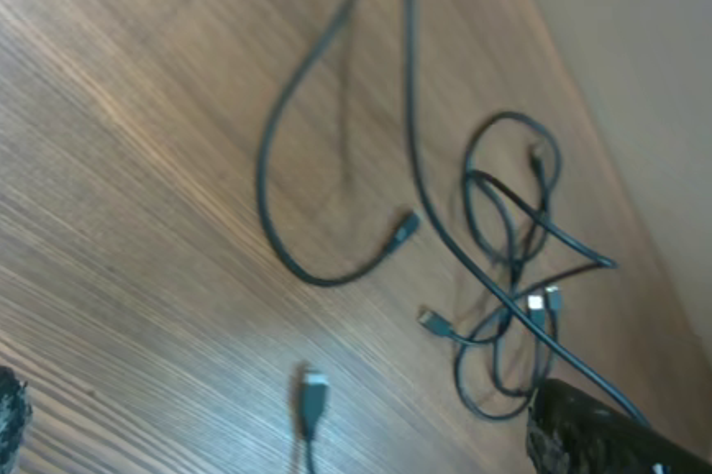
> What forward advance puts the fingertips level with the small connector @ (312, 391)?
22.4 cm
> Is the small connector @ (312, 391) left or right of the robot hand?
right
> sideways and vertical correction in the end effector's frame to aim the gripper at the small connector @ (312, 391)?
right: 2.2 cm and down: 22.1 cm
